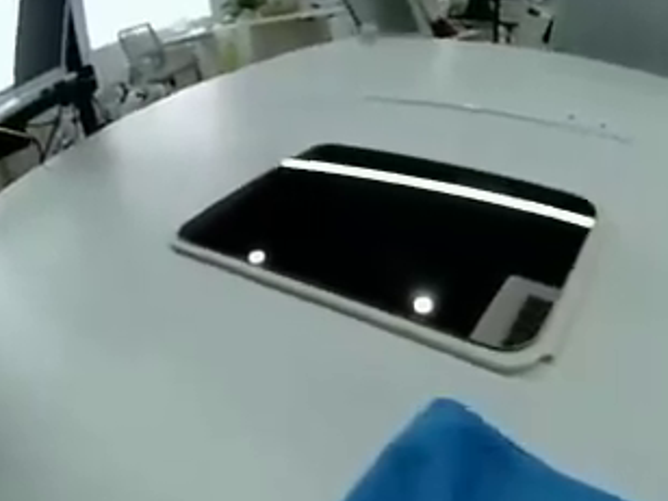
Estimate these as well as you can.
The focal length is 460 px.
Say the depth of pixel x=311, y=68.
Answer: That's 77.4 centimetres.
Of the blue cleaning cloth at x=478, y=495 and pixel x=233, y=311, which has the smaller depth?
Answer: Going with the blue cleaning cloth at x=478, y=495.
Check whether pixel x=434, y=18 lies at a greater depth than pixel x=538, y=118. Reply YES or NO.
Answer: YES
